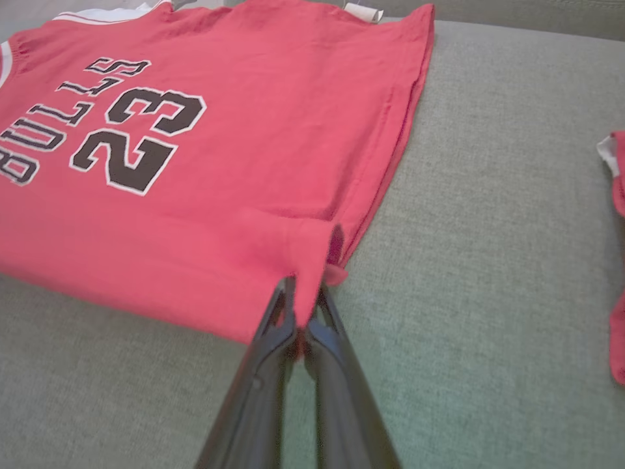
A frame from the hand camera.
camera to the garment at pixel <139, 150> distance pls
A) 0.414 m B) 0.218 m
B)
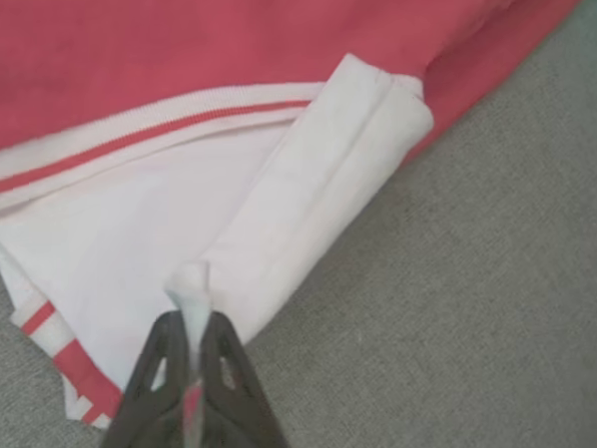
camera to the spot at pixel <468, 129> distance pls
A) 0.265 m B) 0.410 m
A)
